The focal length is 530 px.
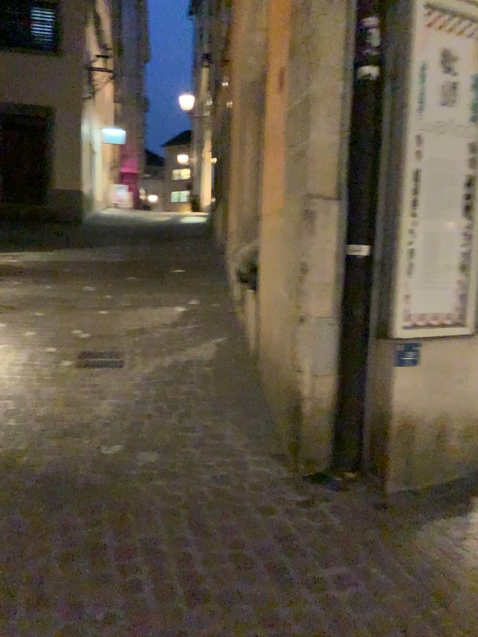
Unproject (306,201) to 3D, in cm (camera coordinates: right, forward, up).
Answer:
(34, 266, 55)

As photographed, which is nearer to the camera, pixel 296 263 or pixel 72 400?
pixel 296 263

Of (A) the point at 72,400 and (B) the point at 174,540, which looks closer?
(B) the point at 174,540

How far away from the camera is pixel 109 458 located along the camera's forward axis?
2760 millimetres

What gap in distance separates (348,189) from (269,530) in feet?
5.38

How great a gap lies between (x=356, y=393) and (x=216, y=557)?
3.59 feet

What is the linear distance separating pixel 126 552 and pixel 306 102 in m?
2.19

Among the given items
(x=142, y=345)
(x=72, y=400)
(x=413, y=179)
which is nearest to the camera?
(x=413, y=179)

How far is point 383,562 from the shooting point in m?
2.03

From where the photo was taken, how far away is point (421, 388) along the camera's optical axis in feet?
8.87

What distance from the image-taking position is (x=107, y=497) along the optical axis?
94.2 inches

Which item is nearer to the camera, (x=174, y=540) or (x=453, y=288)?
(x=174, y=540)

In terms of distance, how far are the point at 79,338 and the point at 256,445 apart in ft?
8.06

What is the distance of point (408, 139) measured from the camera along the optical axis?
2.55 m

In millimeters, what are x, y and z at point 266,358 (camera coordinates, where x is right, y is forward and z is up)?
(185, 3449, -305)

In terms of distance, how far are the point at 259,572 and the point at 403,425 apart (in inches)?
44.3

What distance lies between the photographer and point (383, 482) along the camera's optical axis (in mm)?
2641

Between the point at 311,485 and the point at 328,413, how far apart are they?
0.37 meters

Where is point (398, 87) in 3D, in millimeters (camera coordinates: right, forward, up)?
(757, 2504, 1060)

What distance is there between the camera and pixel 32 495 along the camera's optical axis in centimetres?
239

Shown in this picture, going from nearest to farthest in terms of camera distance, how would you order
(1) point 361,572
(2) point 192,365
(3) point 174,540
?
(1) point 361,572 < (3) point 174,540 < (2) point 192,365

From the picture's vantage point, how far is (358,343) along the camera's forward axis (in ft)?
8.75

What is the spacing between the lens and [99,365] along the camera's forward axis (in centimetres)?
418
